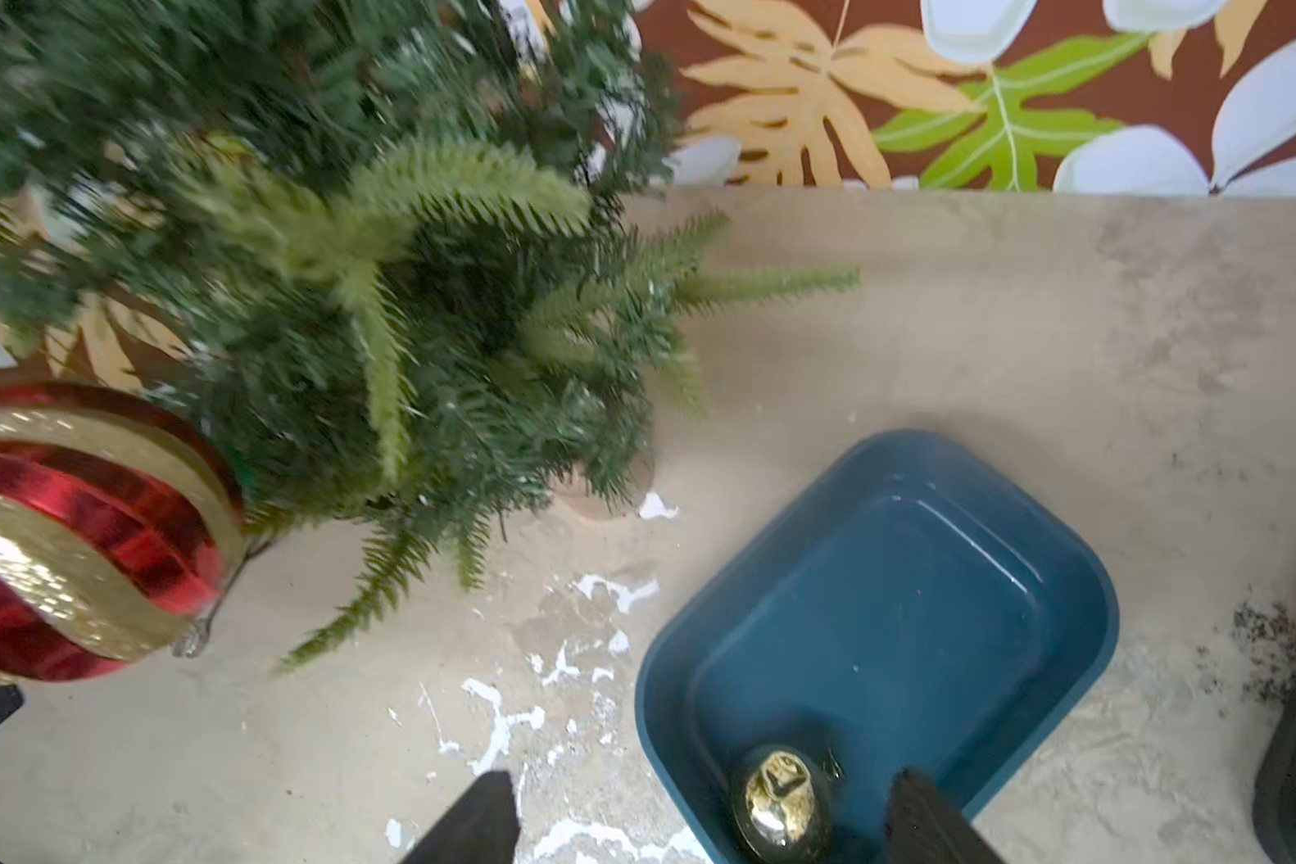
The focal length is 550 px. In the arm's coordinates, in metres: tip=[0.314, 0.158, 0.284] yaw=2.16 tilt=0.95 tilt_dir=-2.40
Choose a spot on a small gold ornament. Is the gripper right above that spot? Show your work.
Small gold ornament: at (783, 808)
Spot straight below the gripper: (791, 795)
Offset right in the image ≈ -0.004 m
Offset up in the image ≈ -0.006 m
Image right, in the arm's axes = (cos(yaw), sin(yaw)) = (cos(2.16), sin(2.16)) = (-0.556, 0.831)
Image up, in the arm's axes = (-sin(yaw), cos(yaw)) = (-0.831, -0.556)
Move = offset right × image right + offset up × image up = -0.004 × (-0.556, 0.831) + (-0.006) × (-0.831, -0.556) = (0.007, 0.000) m
Goal = tip + move = (0.314, 0.158) + (0.007, 0.000) = (0.321, 0.158) m
Length of the move = √(0.007² + 0.000²) = 0.007 m
Lined up (within 0.02 m)? 0.007 < 0.02, so yes
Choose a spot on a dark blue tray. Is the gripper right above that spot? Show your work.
Dark blue tray: at (892, 594)
Spot straight below the gripper: (791, 795)
Offset right in the image ≈ 0.071 m
Offset up in the image ≈ 0.109 m
Image right, in the arm's axes = (cos(yaw), sin(yaw)) = (cos(2.16), sin(2.16)) = (-0.556, 0.831)
Image up, in the arm's axes = (-sin(yaw), cos(yaw)) = (-0.831, -0.556)
Move = offset right × image right + offset up × image up = 0.071 × (-0.556, 0.831) + 0.109 × (-0.831, -0.556) = (-0.130, -0.002) m
Goal = tip + move = (0.314, 0.158) + (-0.130, -0.002) = (0.184, 0.156) m
Length of the move = √((-0.130)² + (-0.002)²) = 0.130 m
Lined up (within 0.02 m)? 0.130 ≥ 0.02, so no
